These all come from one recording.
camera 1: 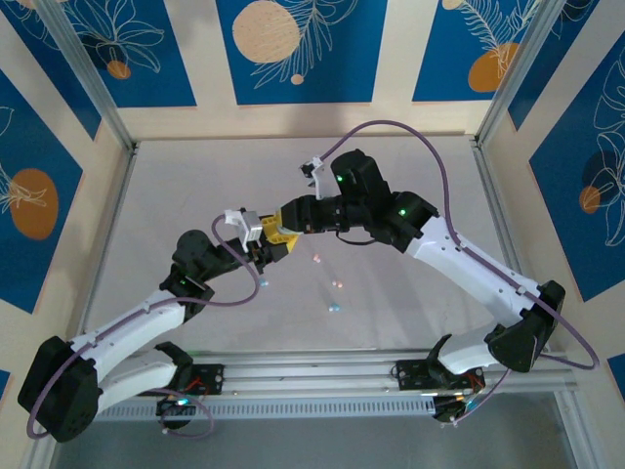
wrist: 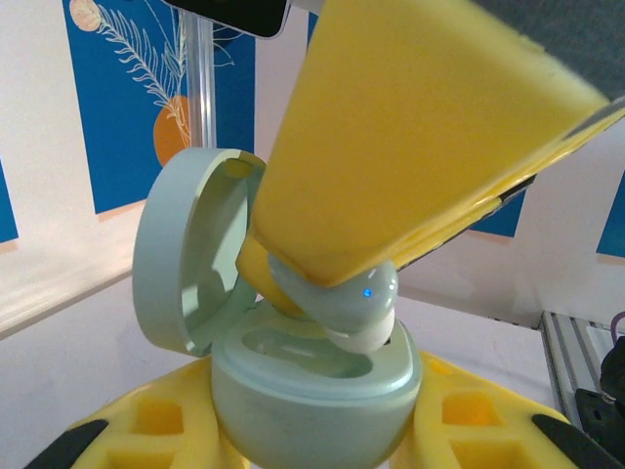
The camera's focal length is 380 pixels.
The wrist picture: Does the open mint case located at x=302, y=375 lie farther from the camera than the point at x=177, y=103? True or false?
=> False.
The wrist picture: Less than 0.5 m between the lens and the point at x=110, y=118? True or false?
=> False.
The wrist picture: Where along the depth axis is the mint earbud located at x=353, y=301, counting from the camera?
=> 0.051 m.
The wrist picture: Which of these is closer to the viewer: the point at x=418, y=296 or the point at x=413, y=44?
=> The point at x=413, y=44.
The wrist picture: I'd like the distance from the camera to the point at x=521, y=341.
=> 0.594 m.
